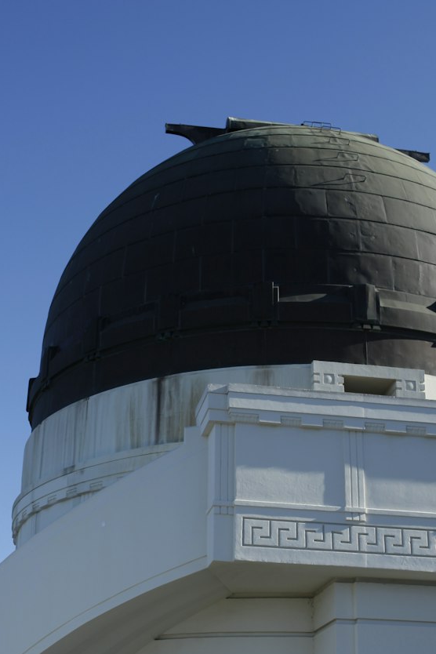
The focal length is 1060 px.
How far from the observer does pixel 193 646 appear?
12726 millimetres

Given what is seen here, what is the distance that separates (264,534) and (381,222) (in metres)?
6.97

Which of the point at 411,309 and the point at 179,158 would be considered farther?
the point at 179,158

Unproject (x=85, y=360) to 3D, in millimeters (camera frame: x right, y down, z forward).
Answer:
(-2133, 533, 16939)

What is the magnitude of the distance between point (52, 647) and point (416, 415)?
5.00m

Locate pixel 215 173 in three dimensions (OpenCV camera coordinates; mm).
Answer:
(-50, -2528, 17688)

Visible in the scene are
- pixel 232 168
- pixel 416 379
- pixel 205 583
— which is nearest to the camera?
pixel 205 583

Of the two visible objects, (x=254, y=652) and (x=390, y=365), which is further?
(x=390, y=365)

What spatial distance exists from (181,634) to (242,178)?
7.66 metres

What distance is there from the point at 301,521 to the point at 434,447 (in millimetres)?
1862

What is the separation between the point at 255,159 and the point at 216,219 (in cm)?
148

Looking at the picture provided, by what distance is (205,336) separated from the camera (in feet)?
51.2

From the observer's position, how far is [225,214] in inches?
661

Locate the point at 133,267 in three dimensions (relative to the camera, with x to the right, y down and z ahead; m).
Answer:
(-1.35, -0.95, 17.04)

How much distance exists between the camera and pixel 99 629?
12.2m

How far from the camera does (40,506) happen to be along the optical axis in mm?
16845

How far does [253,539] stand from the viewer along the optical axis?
1119 cm

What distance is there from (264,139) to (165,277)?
3320mm

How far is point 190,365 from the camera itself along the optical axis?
15.5 meters

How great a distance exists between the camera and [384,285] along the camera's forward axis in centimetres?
1604

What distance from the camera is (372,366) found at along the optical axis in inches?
539

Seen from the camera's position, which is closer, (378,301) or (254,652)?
(254,652)

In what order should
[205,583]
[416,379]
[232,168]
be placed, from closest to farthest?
[205,583]
[416,379]
[232,168]
